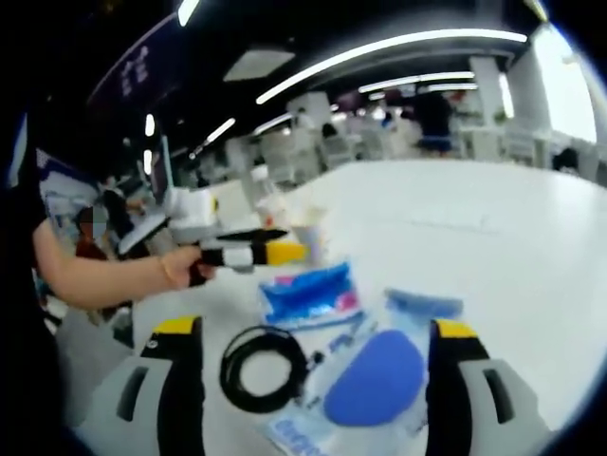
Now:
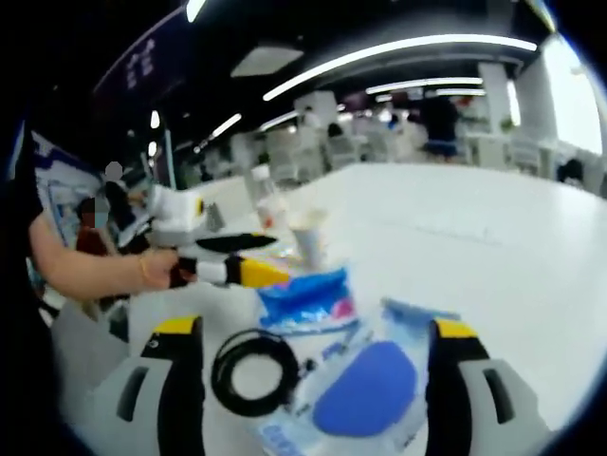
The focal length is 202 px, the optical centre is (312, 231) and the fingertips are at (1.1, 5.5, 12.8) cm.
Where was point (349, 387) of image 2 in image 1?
[358, 377]
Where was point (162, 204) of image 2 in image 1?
[179, 203]
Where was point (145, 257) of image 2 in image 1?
[165, 256]
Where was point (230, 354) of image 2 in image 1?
[238, 353]
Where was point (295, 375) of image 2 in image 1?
[303, 368]
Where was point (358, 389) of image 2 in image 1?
[366, 378]
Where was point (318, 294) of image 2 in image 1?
[321, 289]
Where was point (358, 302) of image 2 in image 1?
[362, 294]
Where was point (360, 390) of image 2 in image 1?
[369, 380]
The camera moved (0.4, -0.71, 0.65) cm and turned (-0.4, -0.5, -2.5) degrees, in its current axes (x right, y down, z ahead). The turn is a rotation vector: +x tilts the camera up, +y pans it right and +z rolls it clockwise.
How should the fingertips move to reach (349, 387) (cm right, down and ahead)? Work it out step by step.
Same point in image 1: (358, 377)
Lens distortion: too large to triangulate
Estimated depth ≈ 14.2 cm
Right of the camera ≈ 3.4 cm
Down from the camera ≈ 14.2 cm
Offset = (right, down, depth) − fingertips = (3.4, 14.2, 14.2) − (1.1, 5.5, 12.8) = (2.3, 8.7, 1.4) cm
Between the fingers? no
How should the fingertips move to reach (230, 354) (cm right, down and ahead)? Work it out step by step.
Same point in image 1: (238, 353)
Lens distortion: too large to triangulate
Estimated depth ≈ 20.3 cm
Right of the camera ≈ -10.2 cm
Down from the camera ≈ 15.3 cm
Offset = (right, down, depth) − fingertips = (-10.2, 15.3, 20.3) − (1.1, 5.5, 12.8) = (-11.3, 9.8, 7.5) cm
Between the fingers? no
